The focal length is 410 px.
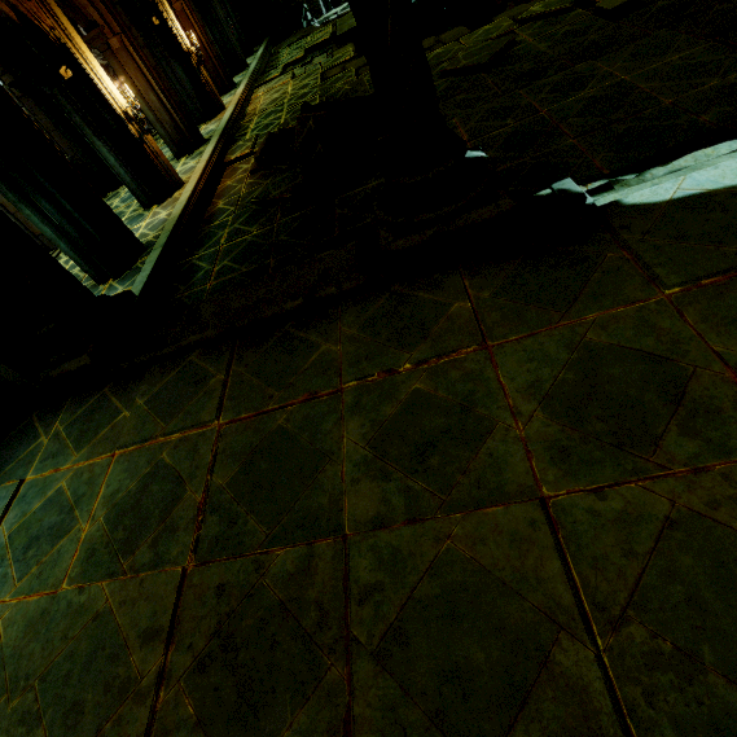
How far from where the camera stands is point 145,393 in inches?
157

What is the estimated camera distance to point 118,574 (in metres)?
2.84

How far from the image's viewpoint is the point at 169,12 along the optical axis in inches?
464

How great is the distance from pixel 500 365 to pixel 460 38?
10.9 meters

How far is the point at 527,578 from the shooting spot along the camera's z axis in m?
1.97

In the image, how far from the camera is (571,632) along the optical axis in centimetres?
180

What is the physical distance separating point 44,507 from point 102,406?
1050 mm

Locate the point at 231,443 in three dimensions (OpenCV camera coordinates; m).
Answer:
(-1.09, 0.59, 3.26)

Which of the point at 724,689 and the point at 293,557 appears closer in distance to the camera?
the point at 724,689

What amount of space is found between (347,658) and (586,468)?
1.52 m

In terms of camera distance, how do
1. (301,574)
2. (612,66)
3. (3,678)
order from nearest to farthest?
(301,574), (3,678), (612,66)

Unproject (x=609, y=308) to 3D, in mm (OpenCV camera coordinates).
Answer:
(1561, -392, 2757)

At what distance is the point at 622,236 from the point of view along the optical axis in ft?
10.0

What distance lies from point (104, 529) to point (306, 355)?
2.04 metres

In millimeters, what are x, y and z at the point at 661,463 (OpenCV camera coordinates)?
(1425, 459, 2110)

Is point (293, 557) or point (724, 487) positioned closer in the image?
point (724, 487)

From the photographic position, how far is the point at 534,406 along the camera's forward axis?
2524 millimetres

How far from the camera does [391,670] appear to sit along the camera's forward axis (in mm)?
1938

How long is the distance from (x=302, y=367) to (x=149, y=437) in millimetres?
1485

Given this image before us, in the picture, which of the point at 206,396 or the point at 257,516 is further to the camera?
the point at 206,396

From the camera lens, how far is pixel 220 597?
2476mm

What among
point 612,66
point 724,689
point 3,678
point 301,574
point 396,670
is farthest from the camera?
point 612,66

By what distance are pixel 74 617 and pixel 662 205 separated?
197 inches
